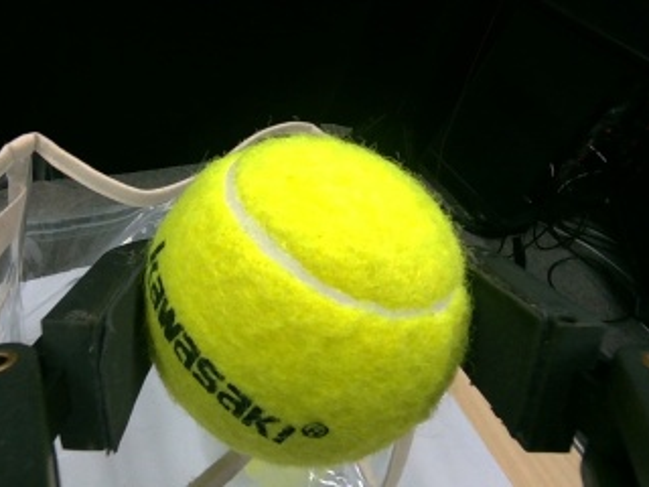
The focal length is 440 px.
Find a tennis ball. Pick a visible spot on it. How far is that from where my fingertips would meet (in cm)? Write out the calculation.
Where the fingertips would meet: at (295, 268), depth: about 11.2 cm
Tennis ball: at (307, 301), depth: about 6.6 cm
Forward = object depth - fingertip depth = 6.6 - 11.2 = -4.6 cm
Right of the fingertips: about -0.2 cm
Down from the fingertips: about 0.2 cm
Total distance = sqrt(forward^2 + right^2 + down^2) = sqrt((-4.6)^2 + (-0.2)^2 + 0.2^2) = 4.6 cm
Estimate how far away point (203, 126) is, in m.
1.261
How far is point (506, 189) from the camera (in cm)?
145.6
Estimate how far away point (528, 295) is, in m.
0.075
